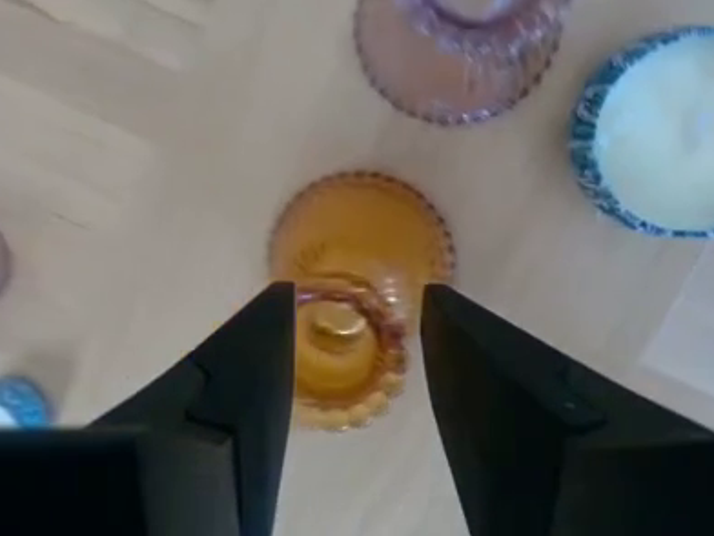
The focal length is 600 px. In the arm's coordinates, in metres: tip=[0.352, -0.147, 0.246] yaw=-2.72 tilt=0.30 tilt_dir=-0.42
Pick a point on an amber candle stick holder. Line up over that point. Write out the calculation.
Amber candle stick holder: pixel (361, 241)
Where the gripper would land: (399, 226)
Error right in the image ≈ -0.012 m
Error up in the image ≈ -0.005 m
Image right, in the arm's axes = (cos(yaw), sin(yaw)) = (cos(-2.72), sin(-2.72)) = (-0.912, -0.409)
Image up, in the arm's axes = (-sin(yaw), cos(yaw)) = (0.409, -0.912)
Move = error right × image right + error up × image up = -0.012 × (-0.912, -0.409) + (-0.005) × (0.409, -0.912) = (0.009, 0.009) m
New position = tip + move = (0.352, -0.147) + (0.009, 0.009) = (0.361, -0.138) m
Length of the move = √(0.009² + 0.009²) = 0.013 m
Lined up already (within 0.02 m)? 0.013 < 0.02, so yes
